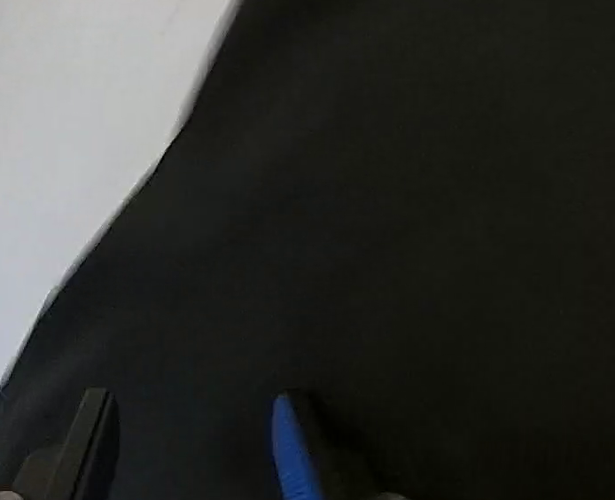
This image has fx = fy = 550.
The estimated depth of the point at x=131, y=38 from the camera is 31.2 cm.
Of the point at x=147, y=19 and the point at x=20, y=97, the shallower in depth is the point at x=147, y=19.
The distance from the camera to the point at x=8, y=122 is 52.6 cm.
Of the point at x=23, y=156 and the point at x=129, y=43, the one with the larger depth is the point at x=23, y=156.
